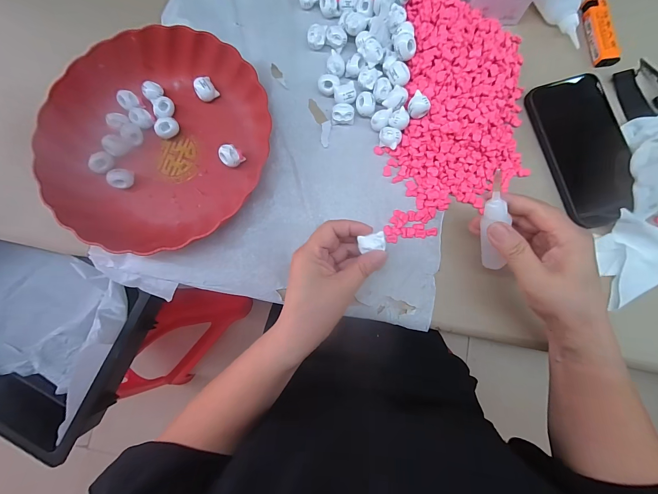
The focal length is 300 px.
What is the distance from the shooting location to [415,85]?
1.072 ft

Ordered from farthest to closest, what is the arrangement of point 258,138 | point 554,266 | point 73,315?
point 73,315 → point 258,138 → point 554,266

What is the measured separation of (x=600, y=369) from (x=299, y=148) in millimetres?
339

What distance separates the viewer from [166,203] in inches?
13.42

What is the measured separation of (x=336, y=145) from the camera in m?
0.344

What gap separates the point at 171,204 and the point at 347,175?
0.663 ft

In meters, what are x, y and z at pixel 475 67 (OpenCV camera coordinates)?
(0.153, -0.187, 0.312)

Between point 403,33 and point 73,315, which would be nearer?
point 403,33

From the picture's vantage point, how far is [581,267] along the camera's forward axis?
0.731ft

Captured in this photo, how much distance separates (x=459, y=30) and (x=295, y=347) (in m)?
0.358

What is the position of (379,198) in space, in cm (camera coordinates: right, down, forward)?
(5.6, -5.3, 33.3)

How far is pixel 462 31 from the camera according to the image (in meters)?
0.313

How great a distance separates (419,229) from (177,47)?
337mm

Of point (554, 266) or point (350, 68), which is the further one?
point (350, 68)

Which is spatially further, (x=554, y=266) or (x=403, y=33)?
(x=403, y=33)

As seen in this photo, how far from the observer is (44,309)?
600 millimetres

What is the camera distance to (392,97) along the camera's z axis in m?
0.324

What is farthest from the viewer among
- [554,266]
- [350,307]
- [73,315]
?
[73,315]

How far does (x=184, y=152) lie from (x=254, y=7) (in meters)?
0.206

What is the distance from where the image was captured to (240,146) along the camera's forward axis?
0.344 metres

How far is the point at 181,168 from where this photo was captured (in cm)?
34.9

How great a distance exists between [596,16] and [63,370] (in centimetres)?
97.5

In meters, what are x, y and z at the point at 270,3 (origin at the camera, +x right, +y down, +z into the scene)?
(-0.073, -0.305, 0.377)
